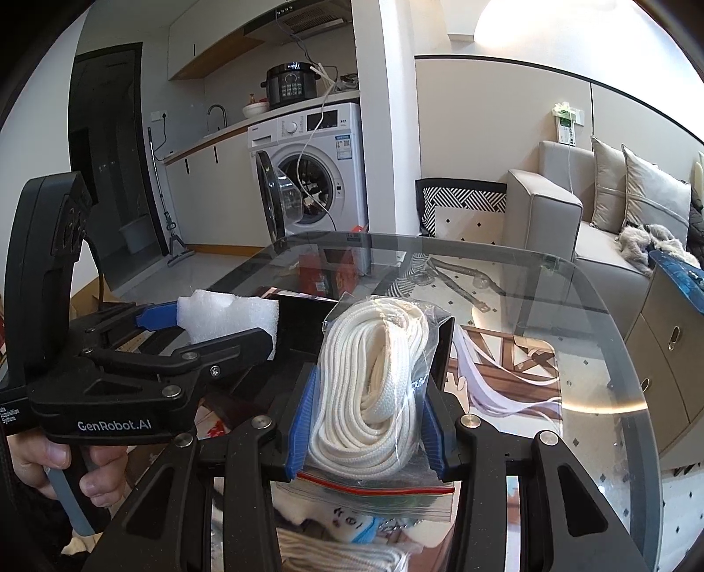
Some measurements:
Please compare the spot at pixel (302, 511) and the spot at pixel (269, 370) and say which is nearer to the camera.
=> The spot at pixel (302, 511)
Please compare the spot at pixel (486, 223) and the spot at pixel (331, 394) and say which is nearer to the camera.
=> The spot at pixel (331, 394)
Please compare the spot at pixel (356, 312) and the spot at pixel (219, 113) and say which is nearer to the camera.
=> The spot at pixel (356, 312)
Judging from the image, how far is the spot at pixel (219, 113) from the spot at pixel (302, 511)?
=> 260.8 cm
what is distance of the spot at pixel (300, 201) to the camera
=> 102.3 cm
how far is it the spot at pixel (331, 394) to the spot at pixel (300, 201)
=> 105.4 cm
